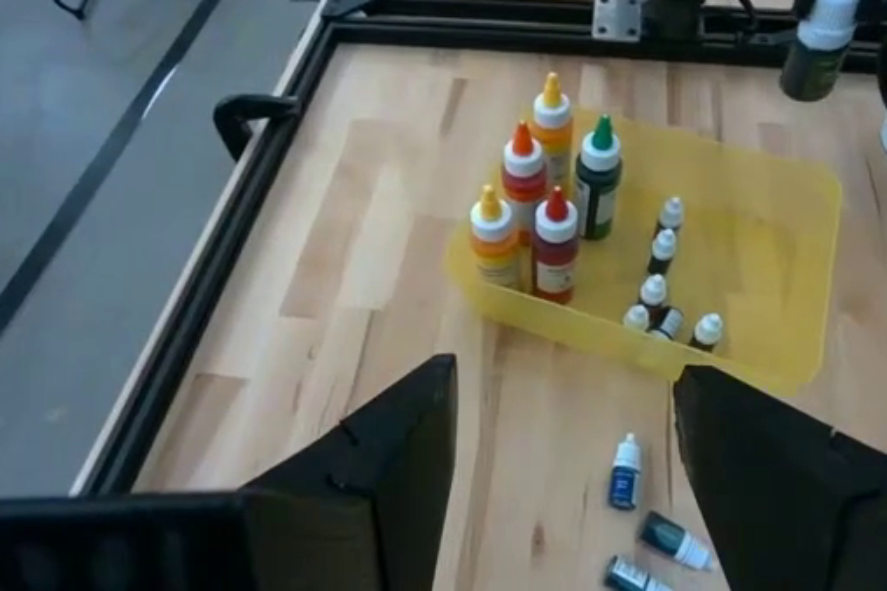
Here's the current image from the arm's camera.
As the wrist camera sees it, which direction, right or left, takes the gripper away from contact with the cap @ (653,289)? -> left
Ignoring the half of the frame that the yellow tray @ (763,200) is missing from, which half remains to look at, right or left? -> right
